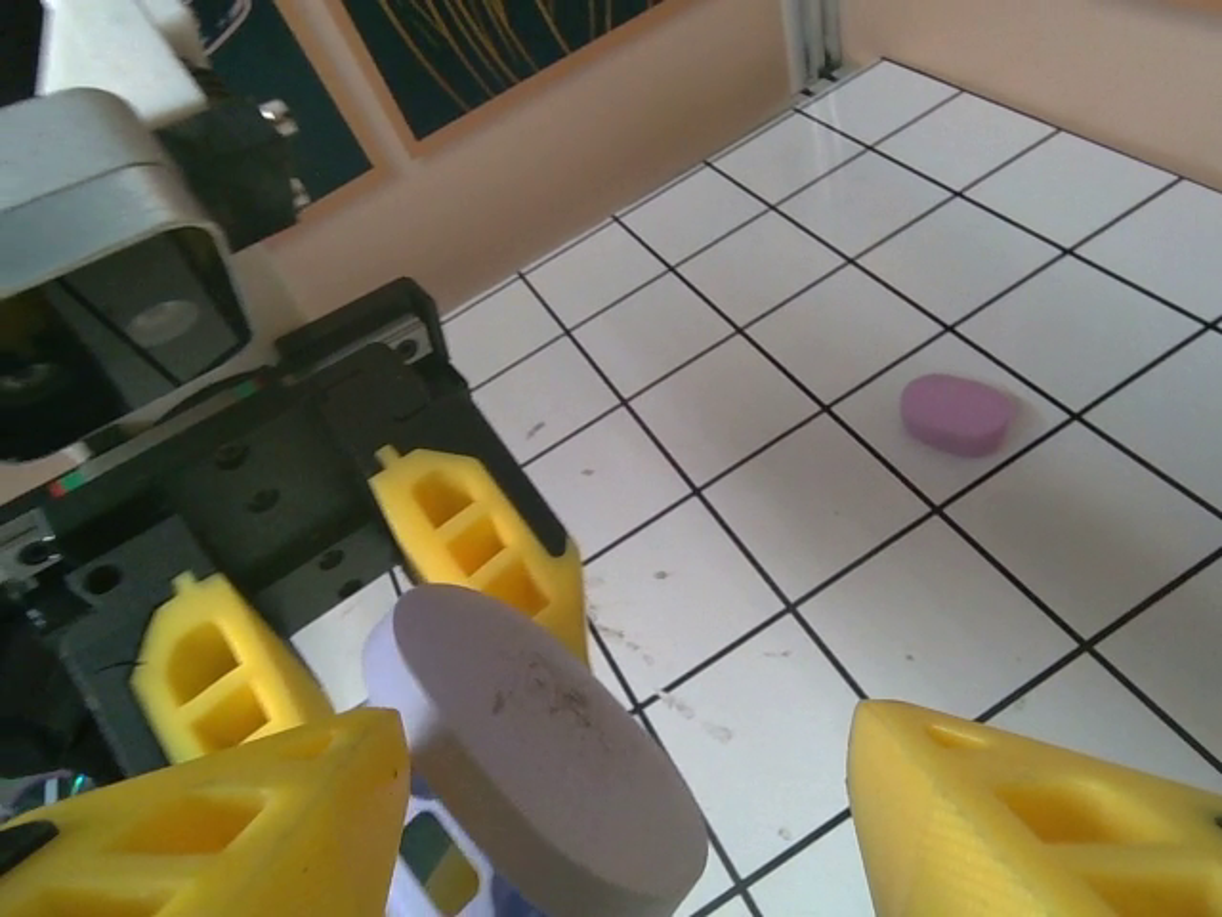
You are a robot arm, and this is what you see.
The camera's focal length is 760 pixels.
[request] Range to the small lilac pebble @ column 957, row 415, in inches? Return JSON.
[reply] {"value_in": 16.9}
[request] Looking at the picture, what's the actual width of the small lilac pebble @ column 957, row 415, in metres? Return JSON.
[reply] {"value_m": 0.059}
